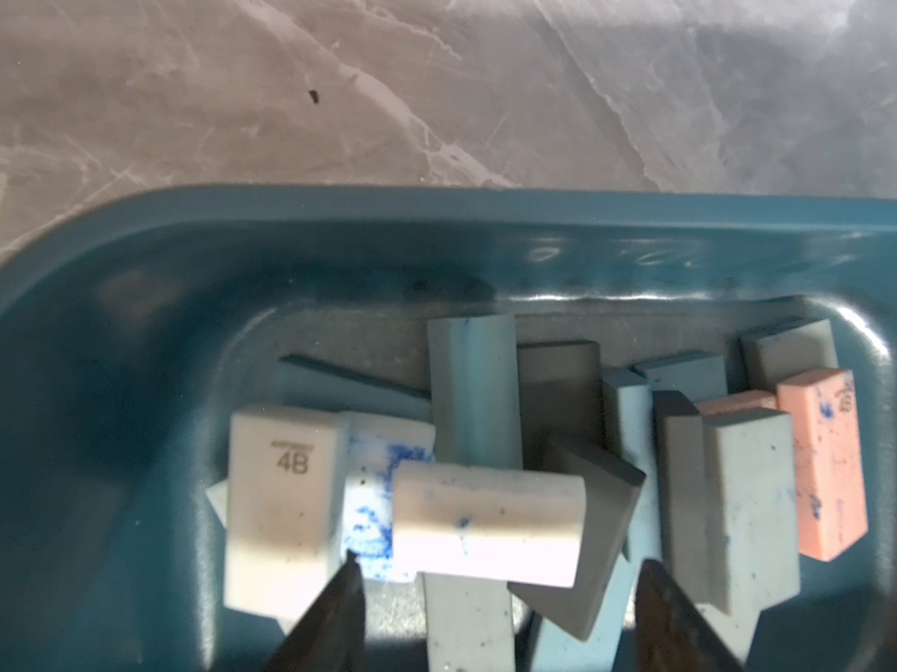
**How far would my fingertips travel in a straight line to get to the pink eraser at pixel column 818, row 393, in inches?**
3.7 in

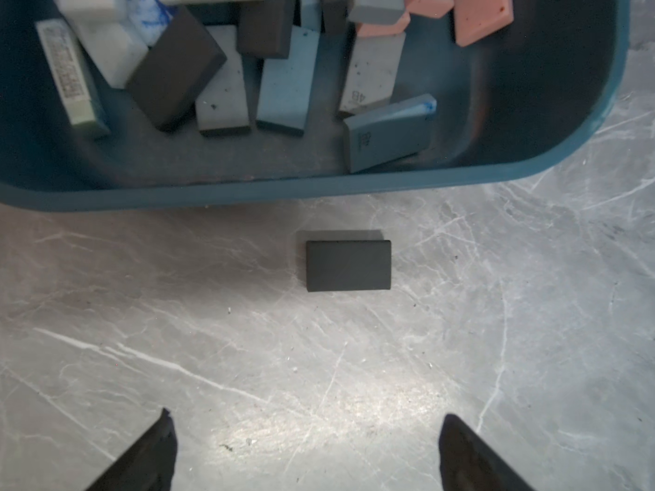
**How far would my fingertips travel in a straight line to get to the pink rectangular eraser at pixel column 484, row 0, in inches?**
7.7 in

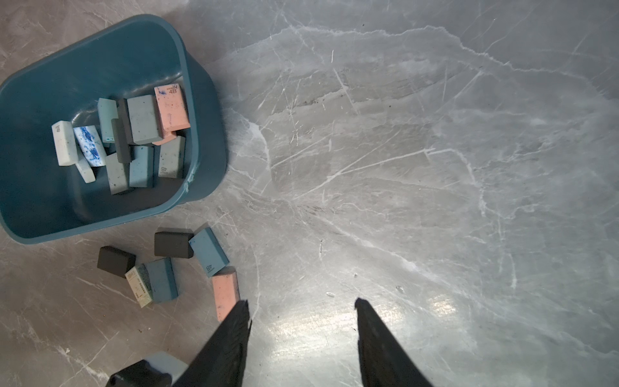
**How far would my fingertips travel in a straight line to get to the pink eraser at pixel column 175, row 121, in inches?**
8.6 in

